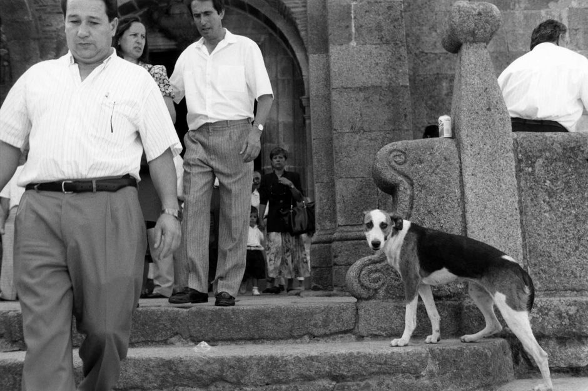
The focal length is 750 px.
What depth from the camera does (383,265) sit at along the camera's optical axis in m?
5.38

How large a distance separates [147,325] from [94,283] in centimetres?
203

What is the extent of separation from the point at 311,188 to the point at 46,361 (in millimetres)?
7713

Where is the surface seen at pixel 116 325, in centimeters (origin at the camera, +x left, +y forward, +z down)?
(74, 315, 54)

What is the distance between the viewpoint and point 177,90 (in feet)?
19.4

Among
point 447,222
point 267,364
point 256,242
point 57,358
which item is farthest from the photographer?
point 256,242

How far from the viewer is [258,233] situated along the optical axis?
9.24 meters

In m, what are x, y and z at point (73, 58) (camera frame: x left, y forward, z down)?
(0.99, 3.39, -0.62)

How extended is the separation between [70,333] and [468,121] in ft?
11.1

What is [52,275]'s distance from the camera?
3082 mm

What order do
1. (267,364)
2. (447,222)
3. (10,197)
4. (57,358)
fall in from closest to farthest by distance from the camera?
(57,358) → (267,364) → (447,222) → (10,197)

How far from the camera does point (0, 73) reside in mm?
9656

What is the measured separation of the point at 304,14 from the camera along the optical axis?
988cm

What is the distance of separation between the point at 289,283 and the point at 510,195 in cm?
432

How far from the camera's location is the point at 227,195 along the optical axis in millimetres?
5625

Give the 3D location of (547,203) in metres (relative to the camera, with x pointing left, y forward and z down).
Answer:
(-1.81, 5.39, 0.06)

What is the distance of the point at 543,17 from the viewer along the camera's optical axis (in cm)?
997

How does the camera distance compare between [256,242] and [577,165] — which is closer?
[577,165]

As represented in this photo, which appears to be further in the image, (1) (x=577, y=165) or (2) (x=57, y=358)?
(1) (x=577, y=165)

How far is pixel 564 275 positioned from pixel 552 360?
2.04ft

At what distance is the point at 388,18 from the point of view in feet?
30.2

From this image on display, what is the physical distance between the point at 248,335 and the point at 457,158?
195 cm

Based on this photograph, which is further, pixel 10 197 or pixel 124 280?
pixel 10 197
